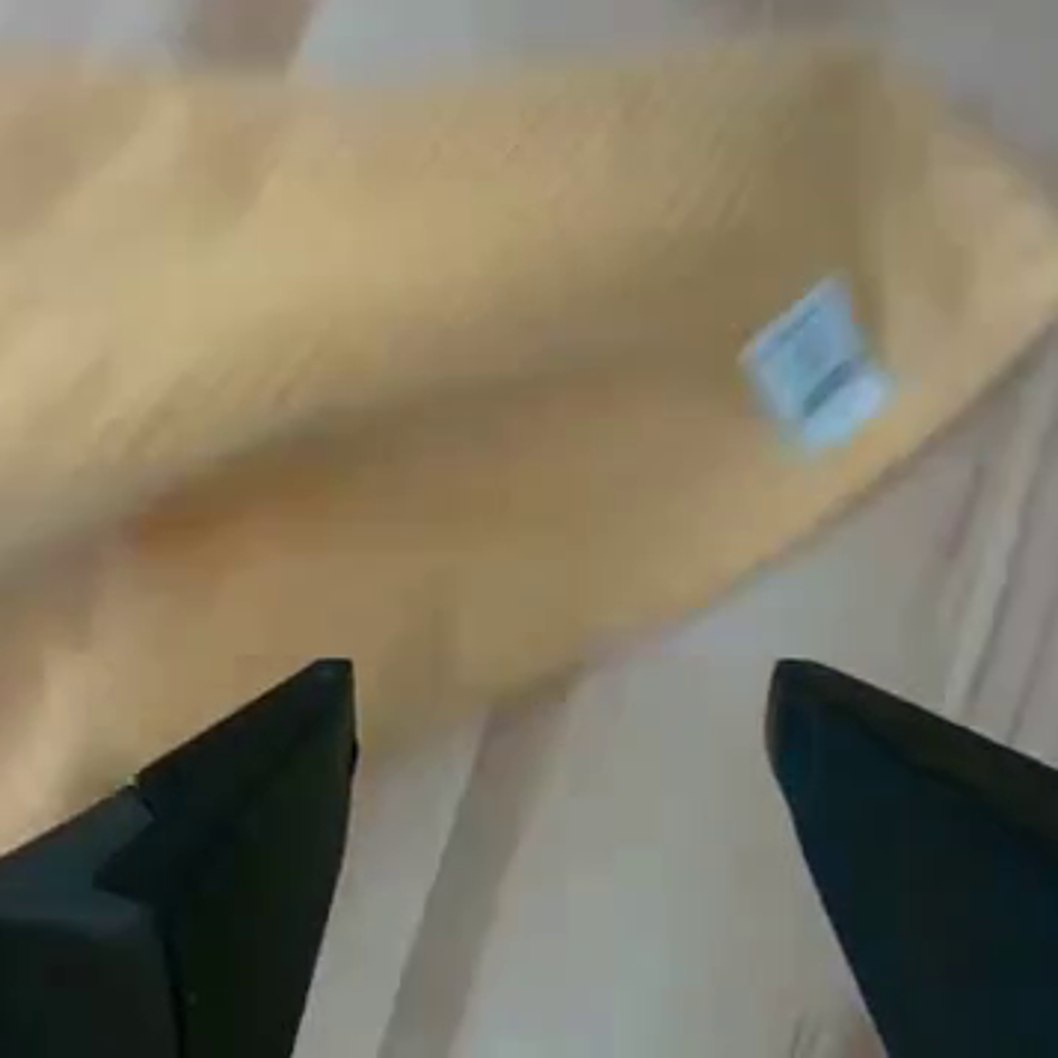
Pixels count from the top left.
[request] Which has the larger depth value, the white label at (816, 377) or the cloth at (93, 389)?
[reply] I think the white label.
